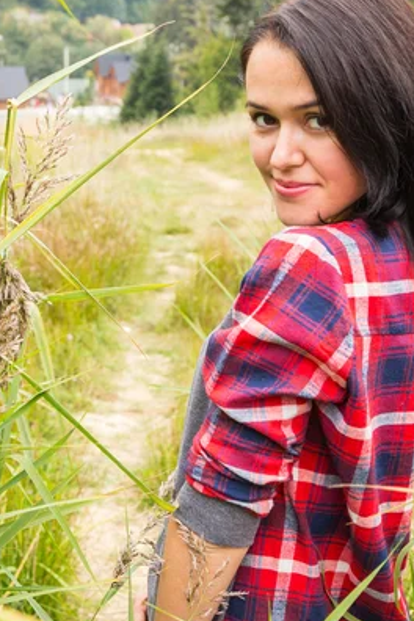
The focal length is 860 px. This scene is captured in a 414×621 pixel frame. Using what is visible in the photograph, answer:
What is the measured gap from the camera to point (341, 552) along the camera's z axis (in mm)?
1123

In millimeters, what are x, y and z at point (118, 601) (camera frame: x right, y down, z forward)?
(-242, 795, 2378)

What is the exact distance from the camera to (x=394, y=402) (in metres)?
1.07

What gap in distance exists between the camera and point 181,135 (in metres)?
15.9

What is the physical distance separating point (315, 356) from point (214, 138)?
12.7m

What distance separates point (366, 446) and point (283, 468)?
4.0 inches

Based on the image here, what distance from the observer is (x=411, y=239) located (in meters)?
1.13

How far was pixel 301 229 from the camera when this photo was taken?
100 cm

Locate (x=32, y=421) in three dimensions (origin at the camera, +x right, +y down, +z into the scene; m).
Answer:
(-0.56, 0.35, 2.77)

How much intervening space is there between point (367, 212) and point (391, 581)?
1.58ft

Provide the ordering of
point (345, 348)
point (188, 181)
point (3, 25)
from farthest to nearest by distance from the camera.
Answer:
point (3, 25) > point (188, 181) > point (345, 348)

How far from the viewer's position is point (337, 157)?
1087mm

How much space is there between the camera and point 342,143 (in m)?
1.07

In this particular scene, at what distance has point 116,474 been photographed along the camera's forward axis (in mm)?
2940

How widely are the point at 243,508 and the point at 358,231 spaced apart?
36cm

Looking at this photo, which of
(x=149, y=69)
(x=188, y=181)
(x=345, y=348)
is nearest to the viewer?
(x=345, y=348)

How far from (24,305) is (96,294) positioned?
0.22 m

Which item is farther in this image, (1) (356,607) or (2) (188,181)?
(2) (188,181)

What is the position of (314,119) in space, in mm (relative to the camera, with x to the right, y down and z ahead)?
(137, -243, 1086)

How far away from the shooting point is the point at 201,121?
19478 mm

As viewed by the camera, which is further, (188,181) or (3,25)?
(3,25)

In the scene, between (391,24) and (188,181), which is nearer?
(391,24)

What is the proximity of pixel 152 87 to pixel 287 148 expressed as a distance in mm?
34336
